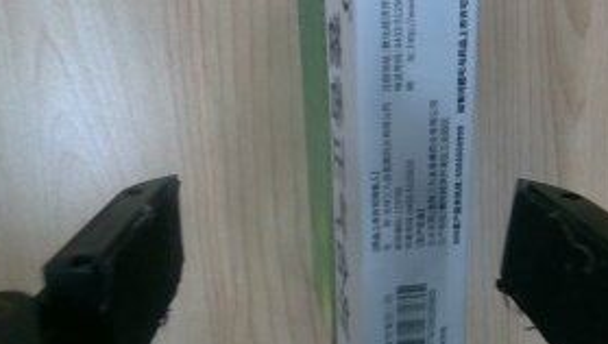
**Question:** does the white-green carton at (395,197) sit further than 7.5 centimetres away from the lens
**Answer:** Yep.

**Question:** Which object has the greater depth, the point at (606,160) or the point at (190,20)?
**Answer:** The point at (606,160).

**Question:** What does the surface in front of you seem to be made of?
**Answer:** Wood or wood-effect laminate

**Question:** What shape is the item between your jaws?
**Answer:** It is a long, narrow rectangular box.

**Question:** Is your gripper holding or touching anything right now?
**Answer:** No, the gripper's jaws are open and not touching anything.

